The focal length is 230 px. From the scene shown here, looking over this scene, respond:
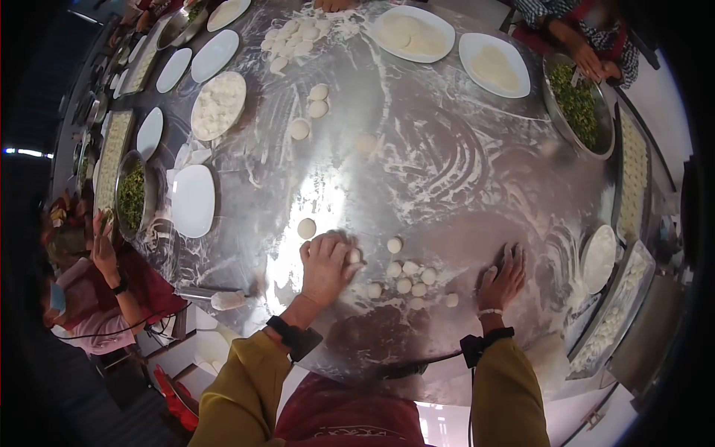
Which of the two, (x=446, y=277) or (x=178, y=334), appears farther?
(x=178, y=334)

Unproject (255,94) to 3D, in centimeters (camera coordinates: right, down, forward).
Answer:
(-22.6, -28.2, 45.2)

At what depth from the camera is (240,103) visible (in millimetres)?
404

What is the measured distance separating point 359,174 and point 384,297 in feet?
0.802

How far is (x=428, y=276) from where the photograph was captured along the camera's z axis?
0.403 m

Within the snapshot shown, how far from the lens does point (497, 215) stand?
0.391m

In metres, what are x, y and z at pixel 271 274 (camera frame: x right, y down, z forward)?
(-0.173, 0.130, 0.462)

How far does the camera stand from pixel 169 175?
504mm

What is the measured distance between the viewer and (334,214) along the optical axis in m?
0.438

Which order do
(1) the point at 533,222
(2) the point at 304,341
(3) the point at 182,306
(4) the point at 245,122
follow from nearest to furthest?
(2) the point at 304,341 → (1) the point at 533,222 → (4) the point at 245,122 → (3) the point at 182,306

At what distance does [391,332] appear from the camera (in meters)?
0.432

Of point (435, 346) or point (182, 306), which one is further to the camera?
point (182, 306)

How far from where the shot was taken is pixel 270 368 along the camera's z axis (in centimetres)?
26.5

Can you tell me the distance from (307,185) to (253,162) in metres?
0.140

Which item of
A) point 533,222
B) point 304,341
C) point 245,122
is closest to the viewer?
point 304,341

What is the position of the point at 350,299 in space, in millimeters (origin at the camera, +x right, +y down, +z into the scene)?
(-1, 172, 441)

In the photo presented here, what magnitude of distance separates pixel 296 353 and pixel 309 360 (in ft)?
0.537

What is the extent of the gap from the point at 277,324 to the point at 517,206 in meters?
0.510

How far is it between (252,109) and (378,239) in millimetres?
404

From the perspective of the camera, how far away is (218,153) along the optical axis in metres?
0.476

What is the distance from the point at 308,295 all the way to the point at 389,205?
217mm

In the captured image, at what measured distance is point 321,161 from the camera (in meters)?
0.440

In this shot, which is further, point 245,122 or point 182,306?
point 182,306
